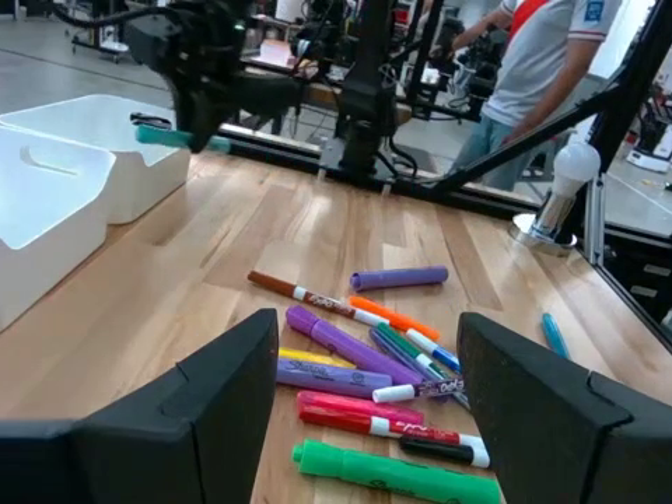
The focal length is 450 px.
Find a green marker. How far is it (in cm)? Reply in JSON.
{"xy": [415, 480], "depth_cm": 25.4}
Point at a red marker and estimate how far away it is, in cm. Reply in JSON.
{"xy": [347, 420], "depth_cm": 28.9}
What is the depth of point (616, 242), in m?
0.757
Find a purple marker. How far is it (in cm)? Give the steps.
Position in the image: (315, 328)
Edges: (286, 312), (410, 383)
Apparent size = √((410 - 286)² + (383 - 312)²) = 143 px
Real size ≈ 11.4 cm
Distance = focal length × real size / apparent size = 450 × 11.4 / 143 = 35.9 cm
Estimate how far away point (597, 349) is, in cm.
45.4
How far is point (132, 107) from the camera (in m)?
0.598
